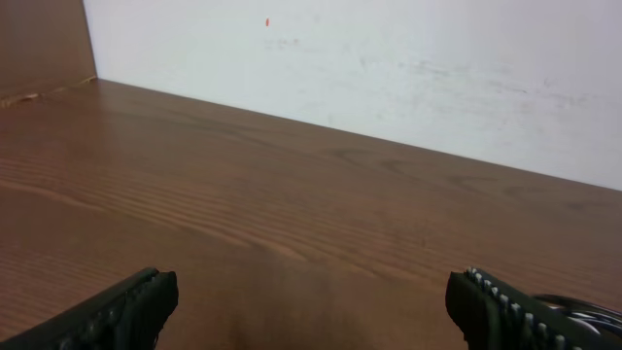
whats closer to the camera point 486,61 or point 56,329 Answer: It's point 56,329.
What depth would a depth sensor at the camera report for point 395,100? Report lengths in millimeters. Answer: That's 574 mm.
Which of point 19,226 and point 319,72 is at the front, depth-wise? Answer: That would be point 19,226.
